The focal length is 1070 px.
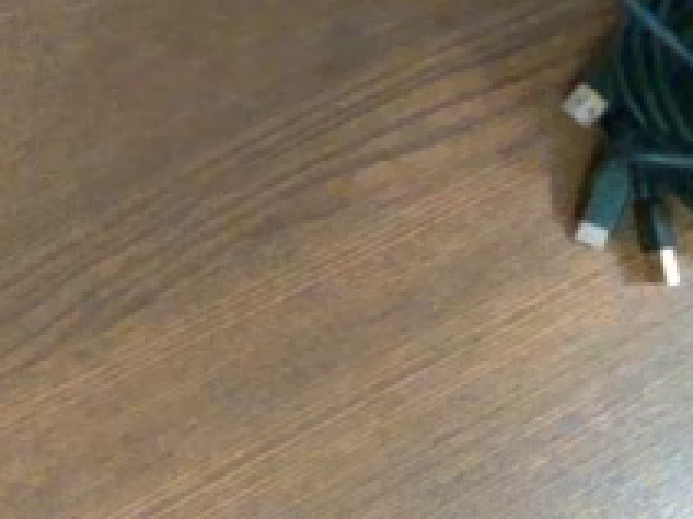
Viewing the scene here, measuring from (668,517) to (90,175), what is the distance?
0.785 ft

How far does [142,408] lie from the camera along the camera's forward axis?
0.366m

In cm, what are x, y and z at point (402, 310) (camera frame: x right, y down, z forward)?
(2.0, 1.7, 38.7)

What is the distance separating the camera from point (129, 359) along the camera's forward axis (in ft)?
1.208

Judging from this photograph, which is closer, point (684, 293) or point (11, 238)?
point (11, 238)

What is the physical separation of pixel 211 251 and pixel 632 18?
17.9cm

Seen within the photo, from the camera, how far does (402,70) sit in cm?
40.1

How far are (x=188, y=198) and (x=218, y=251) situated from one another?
22 mm

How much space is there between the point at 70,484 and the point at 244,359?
0.230ft

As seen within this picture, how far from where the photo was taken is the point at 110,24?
1.261 feet

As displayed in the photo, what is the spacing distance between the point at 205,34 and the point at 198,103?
27 millimetres

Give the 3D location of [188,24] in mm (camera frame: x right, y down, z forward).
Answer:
(-59, -87, 389)

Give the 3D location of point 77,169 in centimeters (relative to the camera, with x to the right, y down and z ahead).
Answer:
(-9.5, -3.2, 37.4)

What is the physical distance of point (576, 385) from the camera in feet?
1.293

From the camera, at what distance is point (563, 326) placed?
397 mm

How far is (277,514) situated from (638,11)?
221 mm

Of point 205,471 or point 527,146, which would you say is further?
point 527,146

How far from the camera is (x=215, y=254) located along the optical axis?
1.242 ft

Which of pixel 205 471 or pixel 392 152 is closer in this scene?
pixel 205 471

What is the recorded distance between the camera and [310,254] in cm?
38.4

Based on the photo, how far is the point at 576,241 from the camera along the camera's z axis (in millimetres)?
402
